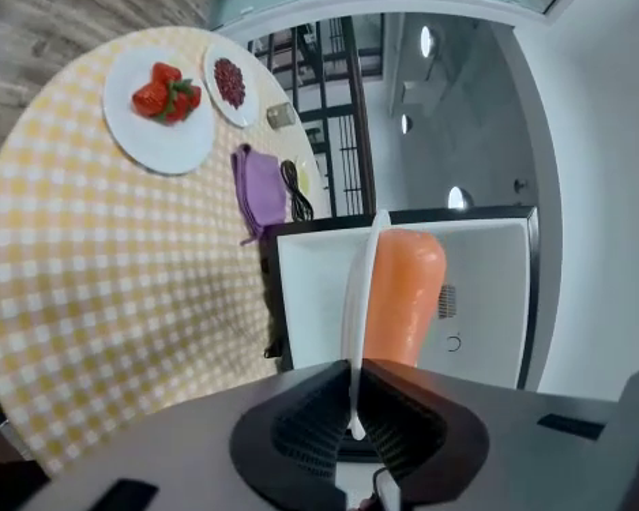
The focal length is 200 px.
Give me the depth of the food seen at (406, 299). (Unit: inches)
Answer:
approx. 3.8 inches
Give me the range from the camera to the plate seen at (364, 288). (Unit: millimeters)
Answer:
approx. 93 millimeters
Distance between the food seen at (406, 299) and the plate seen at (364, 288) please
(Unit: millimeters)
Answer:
approx. 24 millimeters
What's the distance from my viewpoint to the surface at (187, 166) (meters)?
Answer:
approx. 0.199 meters
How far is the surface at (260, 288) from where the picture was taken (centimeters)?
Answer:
approx. 32.5 centimeters
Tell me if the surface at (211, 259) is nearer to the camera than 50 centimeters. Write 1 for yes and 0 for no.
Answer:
1
